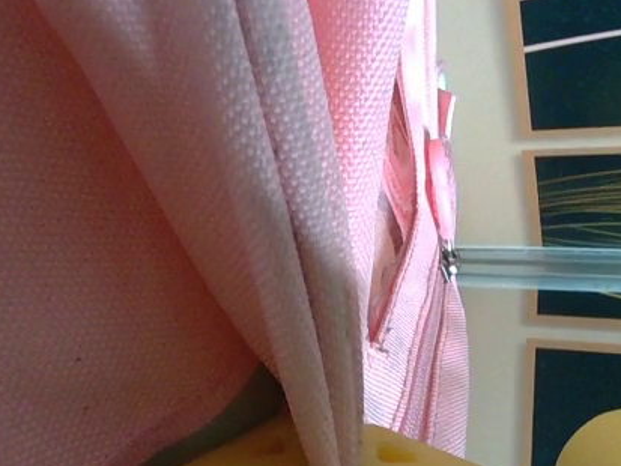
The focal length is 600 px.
distance from camera to the surface at (343, 402) in centimeters?
Answer: 7.1 centimeters
Camera distance of the surface at (151, 66) in centimeters?
Answer: 6.4 centimeters
Say whether the surface at (618, 403) sits closer to the lens than the surface at (257, 451) does. (Y/N)
Answer: N
Compute the depth of the surface at (50, 59) in camera coordinates. (Unit: centimeters)
Answer: 6.9 centimeters
distance camera the surface at (307, 319)
(Unit: centimeters)
Answer: 6.8 centimeters
How far does the camera sit from the surface at (308, 230) in centimeters?
Answer: 6.7 centimeters
Measure how far the surface at (308, 230) and the surface at (307, 319) are from each other. (Unit: centimeters)
Answer: 1.0 centimeters
